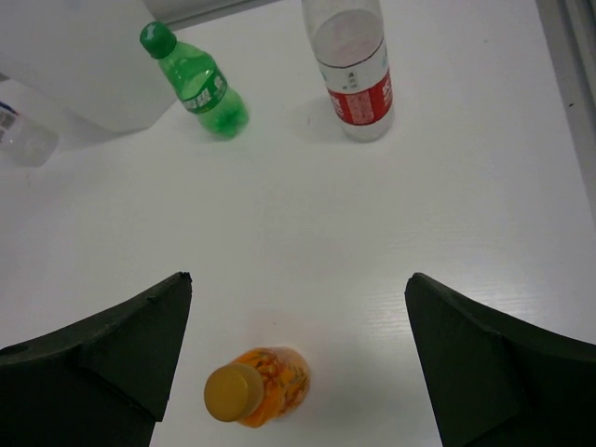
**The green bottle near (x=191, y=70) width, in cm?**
5.4 centimeters

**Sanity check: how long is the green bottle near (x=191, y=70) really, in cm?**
15.7 centimeters

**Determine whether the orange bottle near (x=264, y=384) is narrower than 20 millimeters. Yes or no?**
no

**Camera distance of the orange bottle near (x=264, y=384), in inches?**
11.3 inches

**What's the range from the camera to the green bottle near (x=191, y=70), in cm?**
38.2 centimeters

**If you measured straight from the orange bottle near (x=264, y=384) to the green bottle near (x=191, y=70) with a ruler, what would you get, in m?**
0.316 meters

